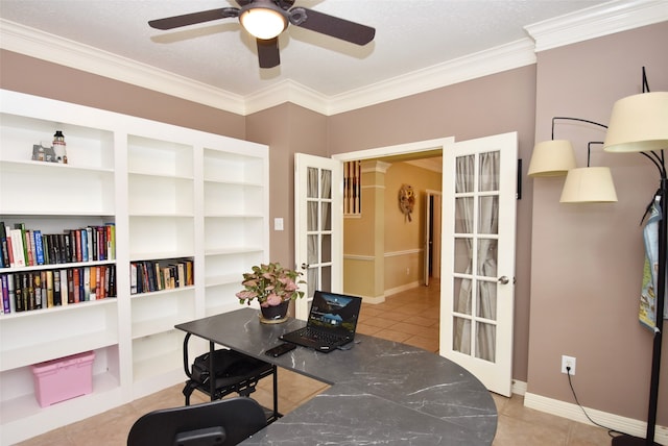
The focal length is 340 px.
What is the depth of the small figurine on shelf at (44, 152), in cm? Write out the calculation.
Edges: (31, 157), (55, 157)
True size ~ 17.1 cm
Size in the image = 55 - 31 = 24 px
Depth = focal length * true size / size in the image = 340 * 17.1 / 24 = 242.3 cm
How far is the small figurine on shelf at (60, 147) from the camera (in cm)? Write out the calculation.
Edges: (58, 130), (60, 163)
True size ~ 23.9 cm
Size in the image = sqrt((60 - 58)**2 + (163 - 130)**2) = 33 px
Depth = focal length * true size / size in the image = 340 * 23.9 / 33 = 246.2 cm
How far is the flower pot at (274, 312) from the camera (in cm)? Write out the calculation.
Edges: (259, 317), (288, 311)
True size ~ 17.8 cm
Size in the image = sqrt((288 - 259)**2 + (317 - 311)**2) = 30 px
Depth = focal length * true size / size in the image = 340 * 17.8 / 30 = 201.7 cm
